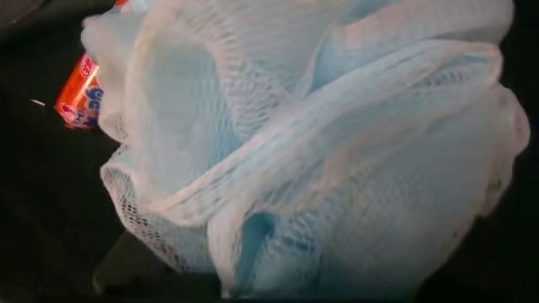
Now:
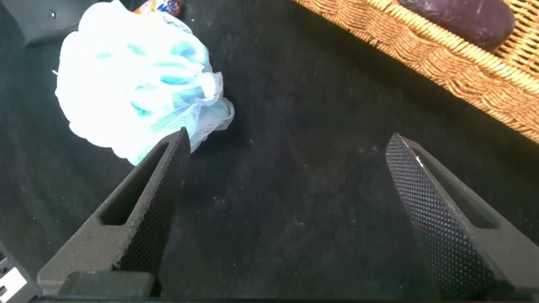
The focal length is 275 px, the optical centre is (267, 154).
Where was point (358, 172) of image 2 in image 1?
out of view
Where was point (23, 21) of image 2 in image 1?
out of view
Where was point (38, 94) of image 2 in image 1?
[28, 145]
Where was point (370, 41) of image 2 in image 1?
out of view
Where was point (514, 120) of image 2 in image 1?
out of view
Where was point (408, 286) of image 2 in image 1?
out of view
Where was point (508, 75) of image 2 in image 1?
out of view
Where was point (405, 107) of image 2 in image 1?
out of view
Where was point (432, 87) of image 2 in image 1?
out of view
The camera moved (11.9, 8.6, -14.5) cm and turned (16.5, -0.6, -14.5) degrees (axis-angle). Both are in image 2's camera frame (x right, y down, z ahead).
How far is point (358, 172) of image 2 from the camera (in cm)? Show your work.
Same point in image 1: out of view, so can't triangulate
Depth ≈ 25.5 cm
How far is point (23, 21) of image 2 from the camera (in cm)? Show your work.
Same point in image 1: out of view, so can't triangulate
Depth ≈ 34.2 cm
